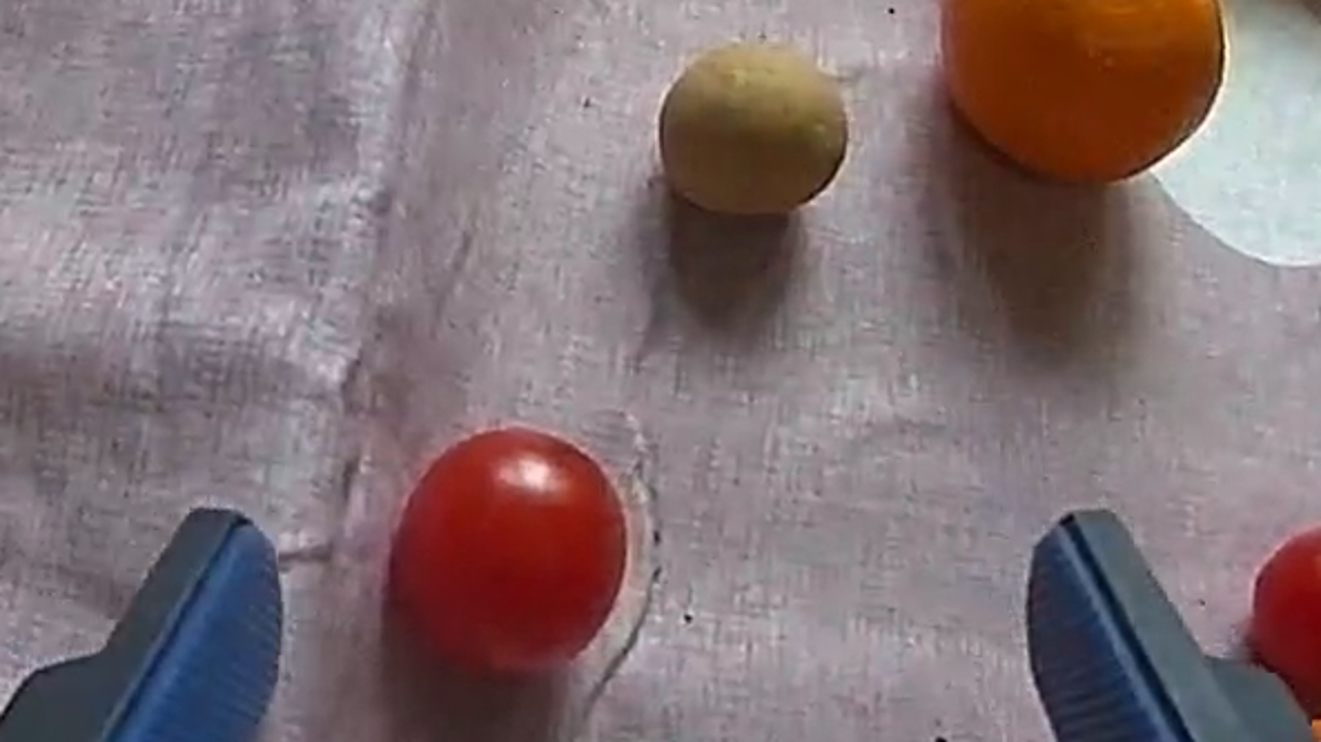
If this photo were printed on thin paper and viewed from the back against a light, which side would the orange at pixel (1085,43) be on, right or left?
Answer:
Left.
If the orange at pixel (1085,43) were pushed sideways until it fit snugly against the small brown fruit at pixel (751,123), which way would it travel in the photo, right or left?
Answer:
Left.
